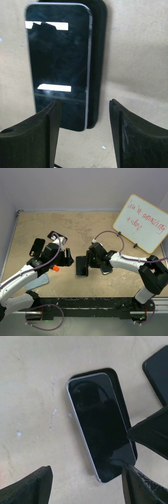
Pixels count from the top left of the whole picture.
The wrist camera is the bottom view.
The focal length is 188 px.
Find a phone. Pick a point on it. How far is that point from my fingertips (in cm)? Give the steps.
Where the fingertips would meet: at (87, 469), depth ≈ 14.8 cm
Phone: at (101, 425), depth ≈ 27.0 cm
Ahead = object depth − fingertip depth = 27.0 − 14.8 = 12.2 cm
Right of the fingertips ≈ 1.4 cm
Down from the fingertips ≈ -4.3 cm
Total distance = √(ahead² + right² + down²) = √(12.2² + 1.4² + (-4.3)²) = 13.0 cm
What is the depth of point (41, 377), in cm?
24.3
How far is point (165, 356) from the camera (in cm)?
31.1
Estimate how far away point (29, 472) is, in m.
0.244
